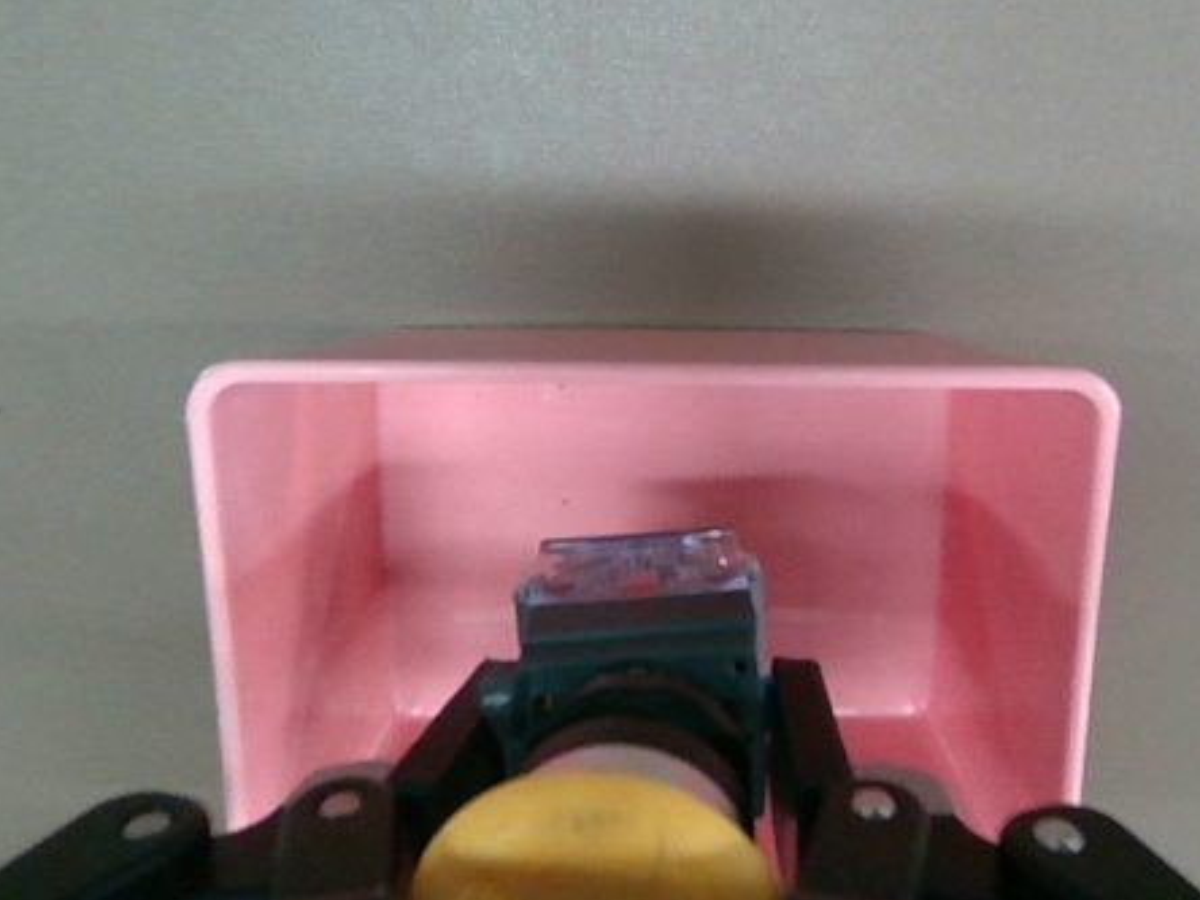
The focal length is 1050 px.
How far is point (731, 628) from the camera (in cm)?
14.5
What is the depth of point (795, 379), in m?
0.17
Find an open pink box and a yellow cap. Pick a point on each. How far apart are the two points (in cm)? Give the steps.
Open pink box: at (1039, 504), depth ≈ 19.1 cm
Yellow cap: at (593, 879), depth ≈ 10.1 cm
Difference in the image plane ≈ 7.4 cm
Depth difference = 19.1 − 10.1 = 9.0 cm
Straight-line distance = √(difference in the image plane² + depth difference²) = √(7.4² + 9.0²) = 11.7 cm
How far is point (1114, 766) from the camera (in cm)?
25.9
